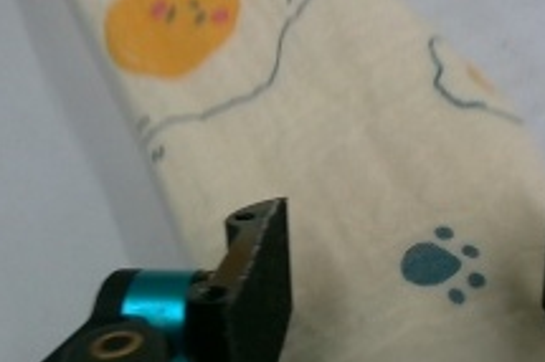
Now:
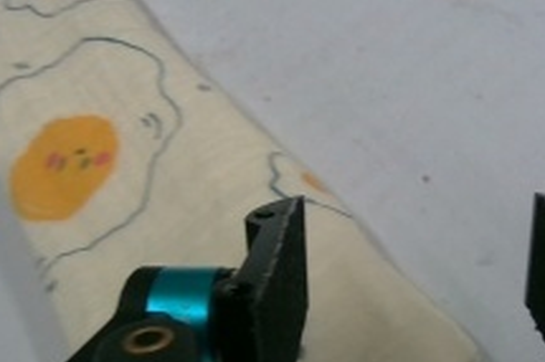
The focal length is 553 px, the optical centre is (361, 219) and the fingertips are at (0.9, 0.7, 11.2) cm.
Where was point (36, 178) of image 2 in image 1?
[138, 26]
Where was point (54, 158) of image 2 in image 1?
[160, 6]
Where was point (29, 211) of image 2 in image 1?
[129, 62]
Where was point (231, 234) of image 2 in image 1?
[390, 136]
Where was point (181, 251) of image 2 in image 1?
[325, 146]
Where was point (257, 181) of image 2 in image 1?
[417, 73]
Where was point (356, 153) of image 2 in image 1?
[504, 56]
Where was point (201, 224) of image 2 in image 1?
[350, 115]
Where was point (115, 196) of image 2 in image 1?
[237, 62]
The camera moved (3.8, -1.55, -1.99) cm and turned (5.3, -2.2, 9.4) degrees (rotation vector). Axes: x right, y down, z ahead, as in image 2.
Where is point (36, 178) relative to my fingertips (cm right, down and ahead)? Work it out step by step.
In image 1: (138, 26)
Lens distortion: small
With the camera's turn undone = (138, 26) rotated by (-5.3, 2.2, -9.4) degrees = (144, 119)
Parallax in x = 144 - 36 = 108 px
Pixels from centre = 144 - 361 = -217 px
Depth = (focal length * move right - pixels from centre * move ahead) / parallax = (553 * 3.8 - (-217) * (-1.99)) / 108 = (2101.4 - 431.83) / 108 = 1669.57 / 108 = 15.5 cm
Right of the camera = (x - centre x) * depth / focal length = (36 - 361) * 15.5 / 553 = -9.1 cm
Down from the camera = (y - centre y) * depth / focal length = (178 - 219) * 15.5 / 553 = -1.1 cm
From the fingertips = (right, down, depth) - fingertips = (-9.1, -1.1, 15.5) - (0.9, 0.7, 11.2) = (-10.0, -1.8, 4.3) cm
Is that point where the fingertips would close? no
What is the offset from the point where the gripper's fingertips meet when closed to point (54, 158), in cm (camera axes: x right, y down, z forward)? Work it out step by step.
In image 1: (160, 6)
Lens distortion: small
With the camera's turn undone = (160, 6) rotated by (-5.3, 2.2, -9.4) degrees = (162, 97)
Parallax in x = 162 - 54 = 108 px
Pixels from centre = 162 - 361 = -199 px
Depth = (focal length * move right - pixels from centre * move ahead) / parallax = (553 * 3.8 - (-199) * (-1.99)) / 108 = (2101.4 - 396.01) / 108 = 1705.39 / 108 = 15.8 cm
Right of the camera = (x - centre x) * depth / focal length = (54 - 361) * 15.8 / 553 = -8.8 cm
Down from the camera = (y - centre y) * depth / focal length = (158 - 219) * 15.8 / 553 = -1.7 cm
From the fingertips = (right, down, depth) - fingertips = (-8.8, -1.7, 15.8) - (0.9, 0.7, 11.2) = (-9.7, -2.4, 4.6) cm
Is that point where the fingertips would close? no
